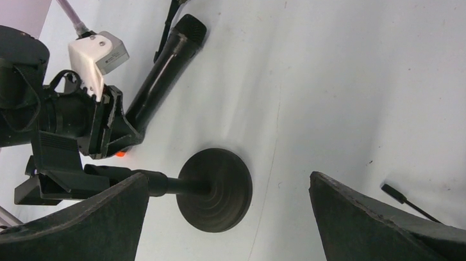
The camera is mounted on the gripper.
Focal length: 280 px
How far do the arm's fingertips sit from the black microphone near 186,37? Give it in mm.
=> 294 mm
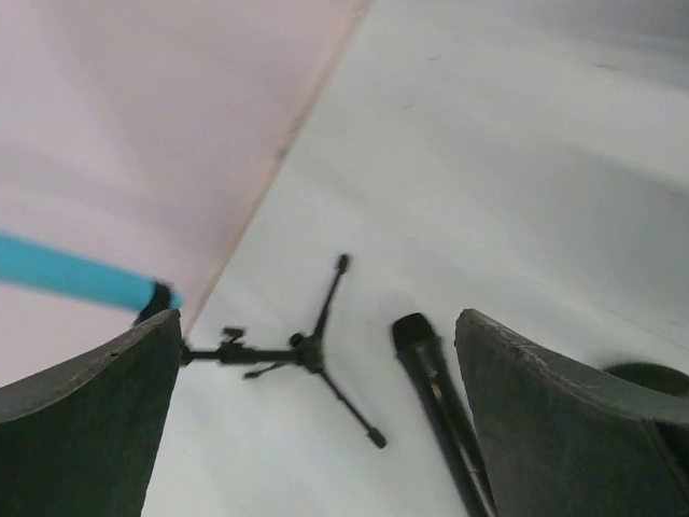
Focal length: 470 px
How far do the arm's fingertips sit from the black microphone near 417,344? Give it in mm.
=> 307 mm
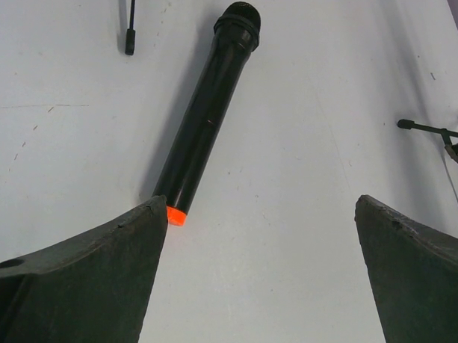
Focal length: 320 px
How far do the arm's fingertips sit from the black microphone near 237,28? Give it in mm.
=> 238 mm
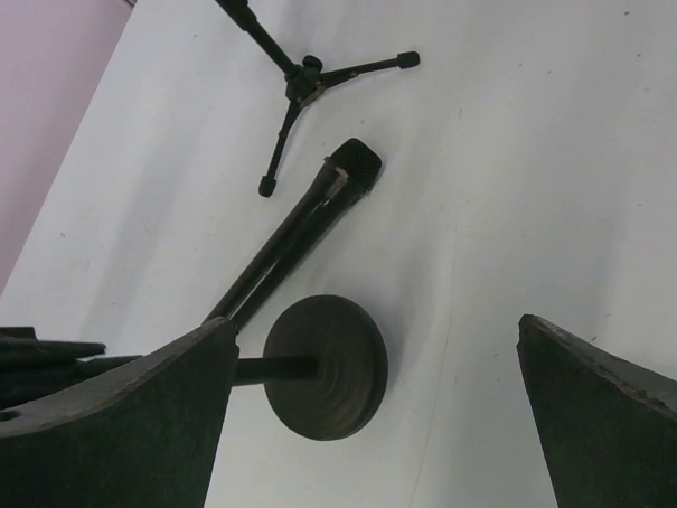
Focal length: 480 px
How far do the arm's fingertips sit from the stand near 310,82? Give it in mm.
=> 417 mm
